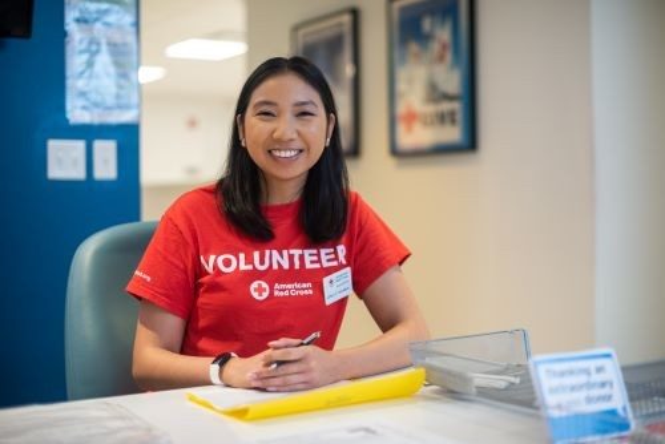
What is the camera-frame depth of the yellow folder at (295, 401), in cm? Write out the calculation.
Edges: (190, 401), (426, 375)
Real span across the view: about 37.2 cm
Apparent span = sqrt((426 - 190)^2 + (401 - 375)^2) = 237 px
Focal length: about 820 px
Depth = focal length * real span / apparent span = 820 * 37.2 / 237 = 128.7 cm
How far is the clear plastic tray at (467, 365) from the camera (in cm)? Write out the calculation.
Edges: (411, 354), (531, 354)
Real span across the view: about 20.1 cm
Apparent span = 531 - 411 = 120 px
Depth = focal length * real span / apparent span = 820 * 20.1 / 120 = 137.3 cm
